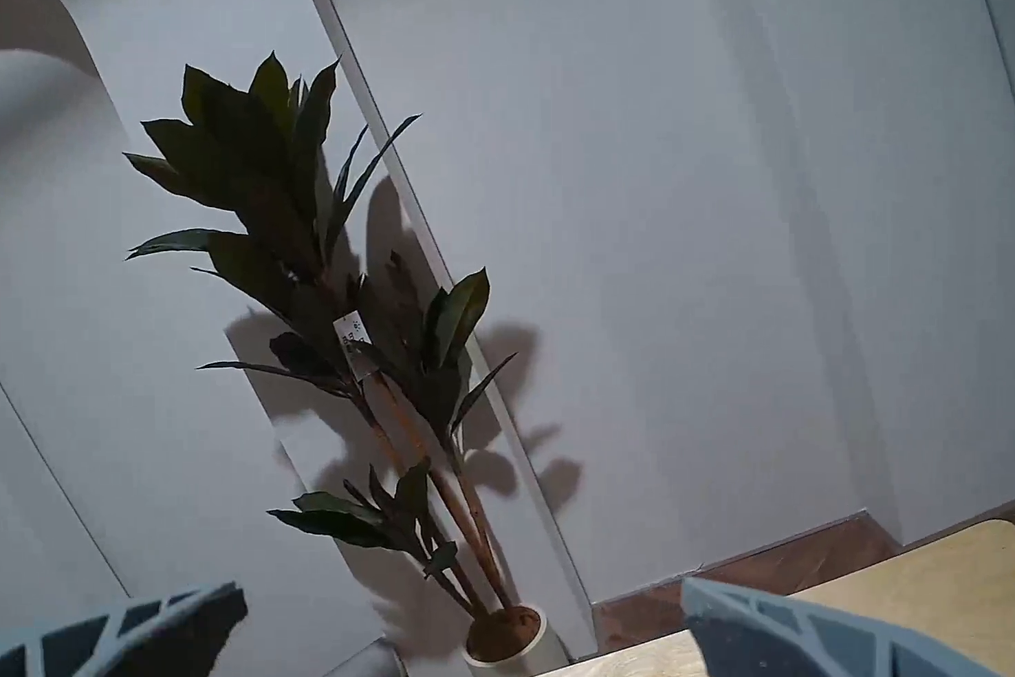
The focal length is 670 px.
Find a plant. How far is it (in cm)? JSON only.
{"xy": [243, 153], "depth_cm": 107.4}
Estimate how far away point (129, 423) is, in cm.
177.8
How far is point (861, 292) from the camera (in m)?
1.362
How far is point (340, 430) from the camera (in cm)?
155.3
